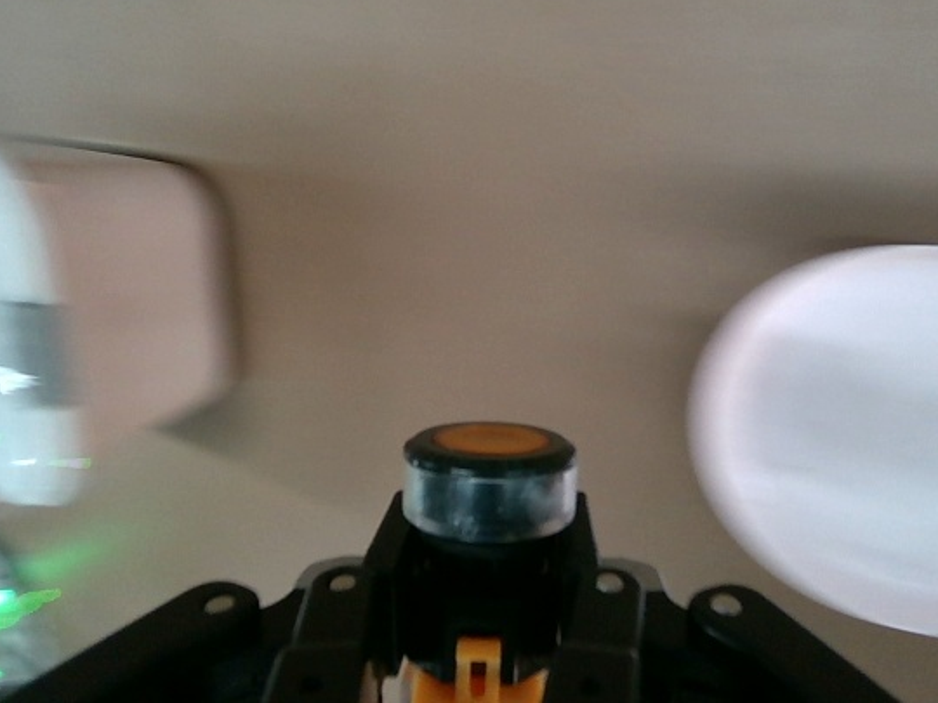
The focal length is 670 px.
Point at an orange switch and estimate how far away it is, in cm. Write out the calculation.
Pixel: (488, 483)
Endpoints: (405, 483), (577, 483)
Size in the image = 577 - 405 = 172 px
Physical size: about 3.5 cm
Distance = focal length * physical size / size in the image = 670 * 3.5 / 172 = 13.6 cm
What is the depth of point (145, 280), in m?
0.462
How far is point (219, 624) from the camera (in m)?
0.105
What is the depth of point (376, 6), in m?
0.406
